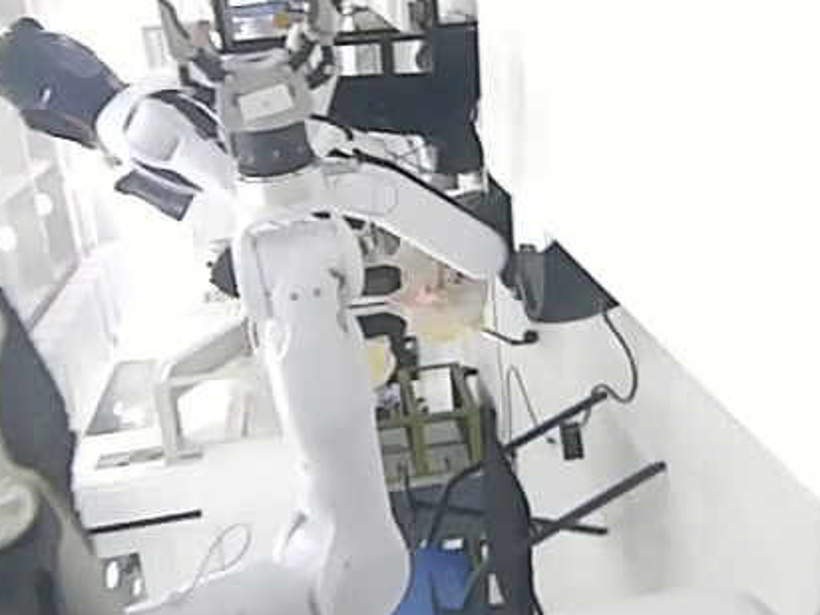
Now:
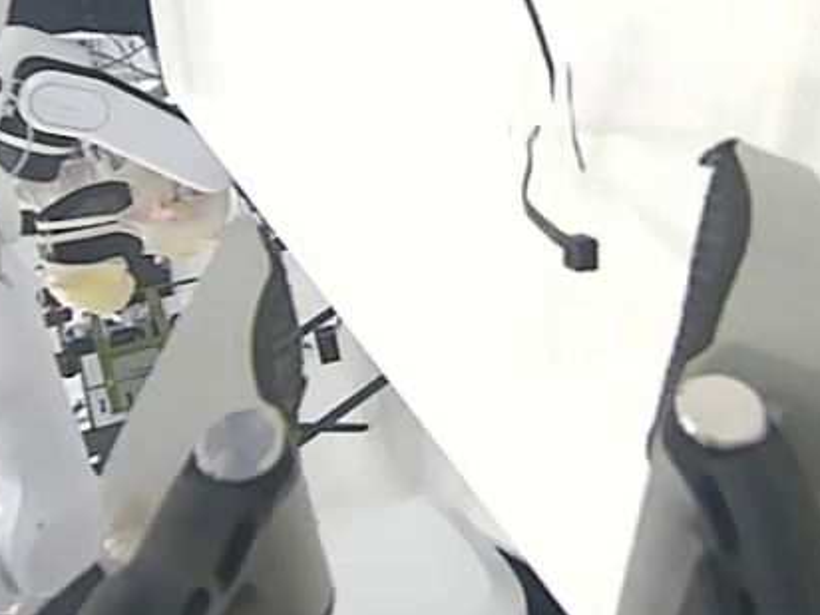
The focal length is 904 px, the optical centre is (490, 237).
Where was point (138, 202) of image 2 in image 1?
[406, 285]
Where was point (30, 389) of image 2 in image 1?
[352, 433]
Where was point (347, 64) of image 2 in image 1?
[758, 128]
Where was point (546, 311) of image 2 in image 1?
out of view
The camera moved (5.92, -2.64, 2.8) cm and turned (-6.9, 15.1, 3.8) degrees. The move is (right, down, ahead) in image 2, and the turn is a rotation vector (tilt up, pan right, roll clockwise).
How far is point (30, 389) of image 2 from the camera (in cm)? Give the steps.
In image 1: (352, 433)
Lens distortion: too large to triangulate
Depth ≈ 68.2 cm
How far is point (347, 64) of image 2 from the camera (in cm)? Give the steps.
In image 1: (758, 128)
Lens distortion: small
Corrected for the turn = (758, 128) rotated by (6.9, -15.1, -3.8) degrees = (504, 12)
Shift in x = 504 − 347 = 157 px
Pixels from centre = 504 − 490 = 14 px
Depth = (focal length × move right − pixels from centre × move ahead) ÷ shift = (904 × 5.92 − 14 × 2.8) ÷ 157 = (5351.68 − 39.2) ÷ 157 = 5312.48 ÷ 157 = 33.8 cm
